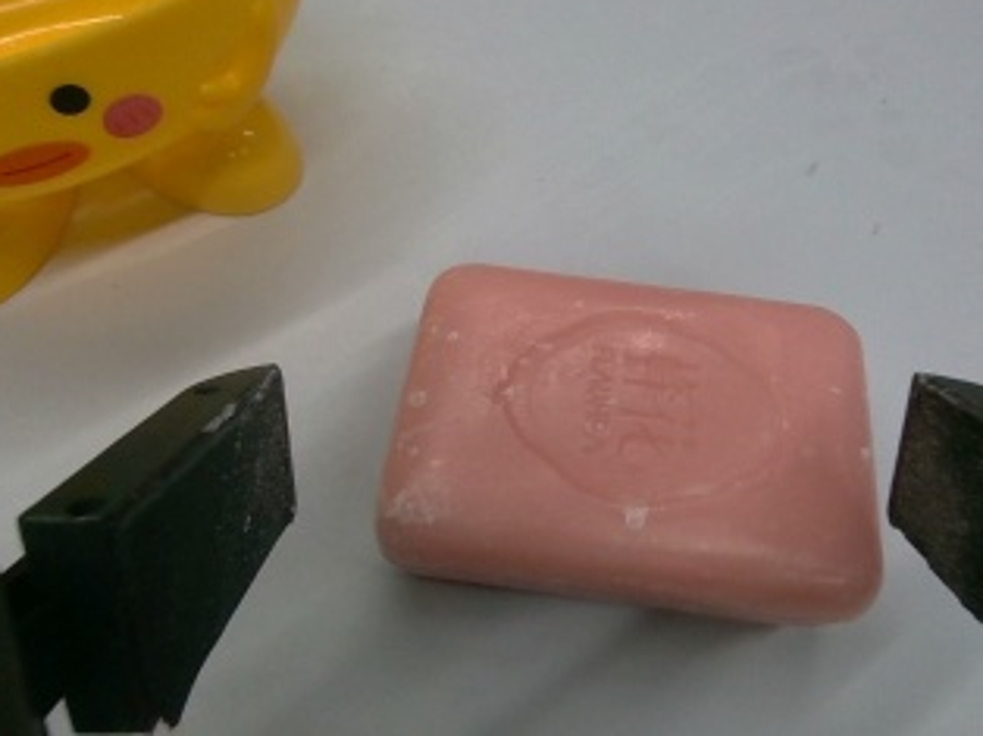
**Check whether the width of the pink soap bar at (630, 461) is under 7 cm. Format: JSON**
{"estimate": true}

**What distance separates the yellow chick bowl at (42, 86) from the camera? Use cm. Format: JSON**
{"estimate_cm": 10.3}

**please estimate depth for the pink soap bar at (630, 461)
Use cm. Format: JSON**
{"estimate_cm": 10.1}

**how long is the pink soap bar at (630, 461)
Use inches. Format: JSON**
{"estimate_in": 2.9}

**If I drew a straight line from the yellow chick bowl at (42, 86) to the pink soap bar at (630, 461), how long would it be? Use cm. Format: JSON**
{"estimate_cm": 10.6}

